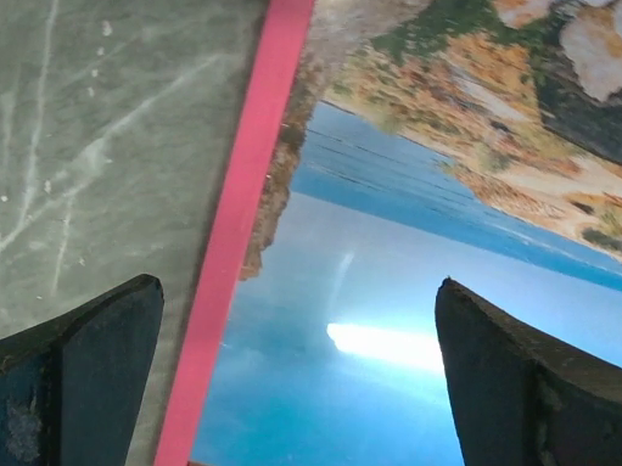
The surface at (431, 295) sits 310 mm from the camera.
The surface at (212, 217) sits 306 mm from the camera.
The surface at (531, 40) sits 264 mm from the camera.
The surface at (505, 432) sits 94 mm from the camera.
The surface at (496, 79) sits 271 mm from the camera.
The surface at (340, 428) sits 342 mm from the camera.
